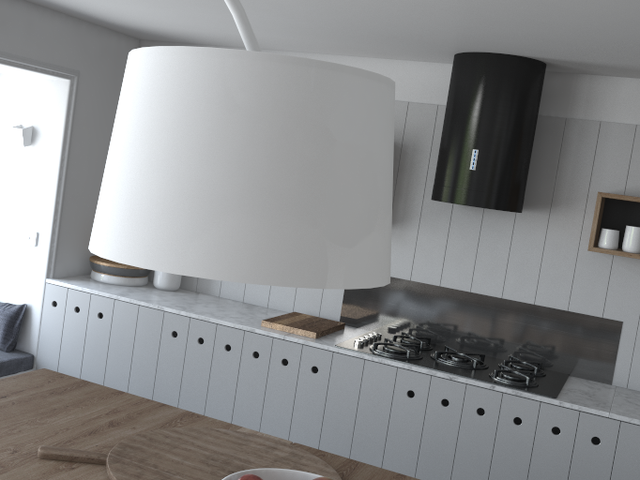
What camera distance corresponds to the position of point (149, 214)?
1052 mm

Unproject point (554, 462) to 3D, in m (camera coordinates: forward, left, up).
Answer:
(3.46, -0.95, -0.91)

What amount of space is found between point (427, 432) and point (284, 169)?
282 centimetres

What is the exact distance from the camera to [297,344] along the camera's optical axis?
387 centimetres

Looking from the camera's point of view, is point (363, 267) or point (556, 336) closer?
point (363, 267)

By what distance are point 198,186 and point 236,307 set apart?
3.44 meters

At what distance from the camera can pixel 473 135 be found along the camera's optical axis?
146 inches

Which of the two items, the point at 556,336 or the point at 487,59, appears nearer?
the point at 487,59

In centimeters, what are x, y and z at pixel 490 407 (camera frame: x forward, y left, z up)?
(355, -71, -70)

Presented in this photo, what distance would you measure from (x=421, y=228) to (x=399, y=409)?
0.97 metres

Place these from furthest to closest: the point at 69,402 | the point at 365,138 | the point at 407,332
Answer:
1. the point at 407,332
2. the point at 69,402
3. the point at 365,138

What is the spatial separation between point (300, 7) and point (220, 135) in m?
2.28

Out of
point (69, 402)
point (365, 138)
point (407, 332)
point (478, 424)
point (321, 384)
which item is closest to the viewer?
point (365, 138)

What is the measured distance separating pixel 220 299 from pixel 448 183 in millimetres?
1512

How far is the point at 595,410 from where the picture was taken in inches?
134

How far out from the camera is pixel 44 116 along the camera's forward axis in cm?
440

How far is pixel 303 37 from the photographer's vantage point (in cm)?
391

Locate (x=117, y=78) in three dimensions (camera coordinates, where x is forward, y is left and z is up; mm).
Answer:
(4690, 1166, 931)

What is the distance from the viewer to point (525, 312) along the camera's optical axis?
4044mm

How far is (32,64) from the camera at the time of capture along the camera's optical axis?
4013 mm

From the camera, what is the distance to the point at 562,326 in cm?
399

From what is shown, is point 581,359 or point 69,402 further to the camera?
point 581,359

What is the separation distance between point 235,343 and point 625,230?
6.03ft
